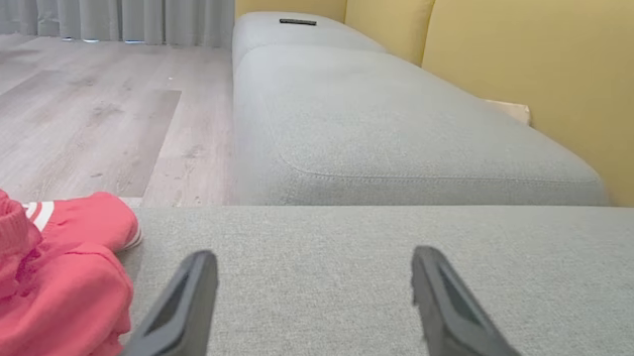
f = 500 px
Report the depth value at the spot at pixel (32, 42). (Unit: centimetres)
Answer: 336.0 centimetres
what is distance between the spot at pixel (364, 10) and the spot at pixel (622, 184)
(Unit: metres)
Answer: 1.903 metres
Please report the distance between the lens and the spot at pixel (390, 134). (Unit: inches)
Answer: 31.3 inches
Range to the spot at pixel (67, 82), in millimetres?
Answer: 2447 millimetres
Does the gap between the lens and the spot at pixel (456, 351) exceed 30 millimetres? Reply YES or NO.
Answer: YES
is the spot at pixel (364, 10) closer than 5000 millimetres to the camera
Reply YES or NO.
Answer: YES
